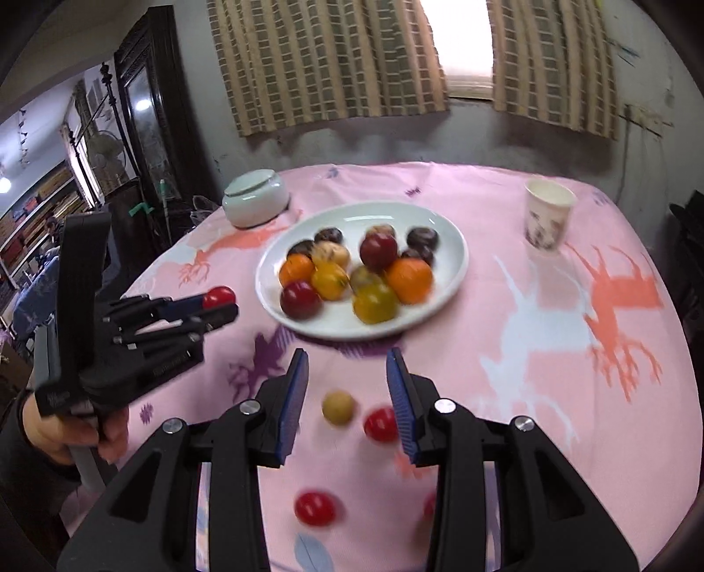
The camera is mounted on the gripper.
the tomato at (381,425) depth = 7 inches
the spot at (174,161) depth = 44 inches
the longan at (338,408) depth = 8 inches
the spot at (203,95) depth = 40 inches
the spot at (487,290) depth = 11 inches
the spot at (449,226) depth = 13 inches
